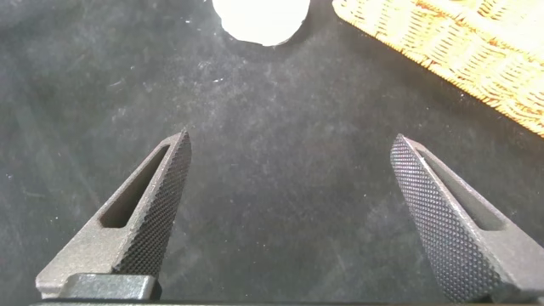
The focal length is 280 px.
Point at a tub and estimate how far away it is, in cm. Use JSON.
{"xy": [258, 19], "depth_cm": 30.1}
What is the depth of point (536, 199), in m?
0.216
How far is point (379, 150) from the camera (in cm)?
24.7
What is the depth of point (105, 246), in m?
0.073
